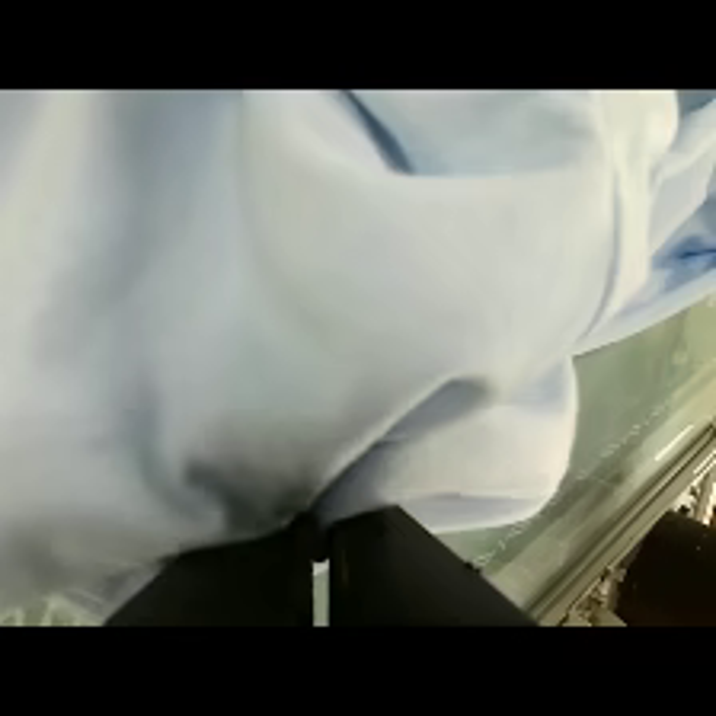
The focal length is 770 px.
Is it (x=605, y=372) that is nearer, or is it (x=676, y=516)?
(x=605, y=372)

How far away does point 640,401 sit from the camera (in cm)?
46.2

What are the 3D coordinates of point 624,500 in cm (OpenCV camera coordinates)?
(19.2, 8.6, 50.8)

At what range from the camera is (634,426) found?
1.545ft

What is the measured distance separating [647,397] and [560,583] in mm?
125

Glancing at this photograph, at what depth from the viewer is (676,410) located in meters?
0.524

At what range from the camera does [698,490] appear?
1.998ft

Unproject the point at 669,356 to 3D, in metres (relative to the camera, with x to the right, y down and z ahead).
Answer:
(0.208, -0.009, 0.475)

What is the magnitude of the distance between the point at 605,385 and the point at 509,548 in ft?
0.335

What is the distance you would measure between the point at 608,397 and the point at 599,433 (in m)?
0.022

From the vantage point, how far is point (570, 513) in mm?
438

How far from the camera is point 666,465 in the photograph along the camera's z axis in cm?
55.3

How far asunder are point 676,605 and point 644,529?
0.052 m

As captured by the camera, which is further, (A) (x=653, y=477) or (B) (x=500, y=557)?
(A) (x=653, y=477)

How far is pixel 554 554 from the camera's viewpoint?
1.448 ft

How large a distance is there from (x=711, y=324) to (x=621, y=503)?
0.137 meters

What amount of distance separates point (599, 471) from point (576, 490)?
0.091 ft

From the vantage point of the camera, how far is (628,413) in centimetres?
45.4

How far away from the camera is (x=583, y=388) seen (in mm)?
388

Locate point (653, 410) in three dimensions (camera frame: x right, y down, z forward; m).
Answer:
(0.203, 0.026, 0.488)
